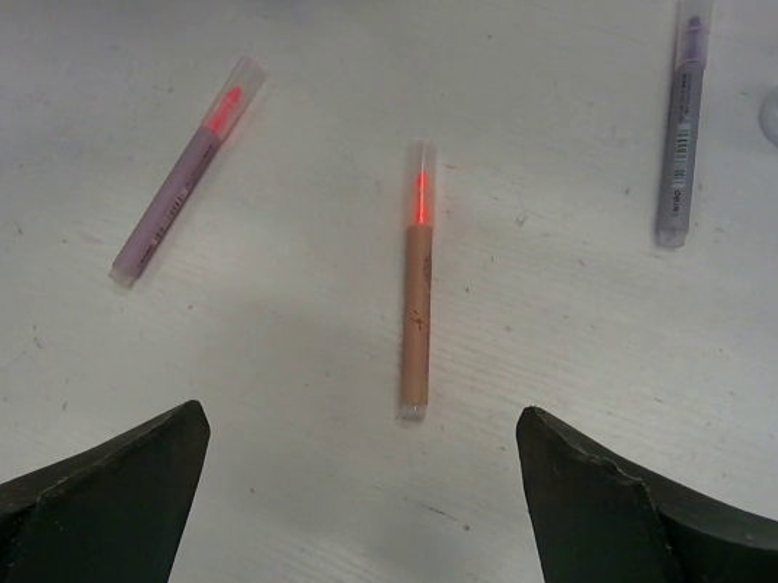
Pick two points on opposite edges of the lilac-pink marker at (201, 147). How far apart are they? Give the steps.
Actual size ≈ 12.2 cm
Edges: (116, 282), (255, 64)
Size in pixels = √((255 − 116)² + (282 − 64)²) = 259 px
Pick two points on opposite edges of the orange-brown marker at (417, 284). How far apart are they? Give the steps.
Actual size ≈ 12.1 cm
Edges: (413, 419), (422, 143)
Size in pixels = √((422 − 413)² + (419 − 143)²) = 276 px
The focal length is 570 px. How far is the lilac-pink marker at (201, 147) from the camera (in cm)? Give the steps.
Distance from the camera = focal length × actual size / size in pixels = 570 × 12.2 / 259 = 26.8 cm
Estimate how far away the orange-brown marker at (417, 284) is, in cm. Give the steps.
Distance from the camera = focal length × actual size / size in pixels = 570 × 12.1 / 276 = 25.0 cm
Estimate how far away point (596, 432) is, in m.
0.23
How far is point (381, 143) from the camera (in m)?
0.26
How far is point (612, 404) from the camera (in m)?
0.23
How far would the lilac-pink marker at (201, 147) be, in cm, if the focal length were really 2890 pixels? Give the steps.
Distance from the camera = focal length × actual size / size in pixels = 2890 × 12.2 / 259 = 136.1 cm
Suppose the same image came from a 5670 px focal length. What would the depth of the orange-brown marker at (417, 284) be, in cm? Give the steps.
Distance from the camera = focal length × actual size / size in pixels = 5670 × 12.1 / 276 = 248.6 cm
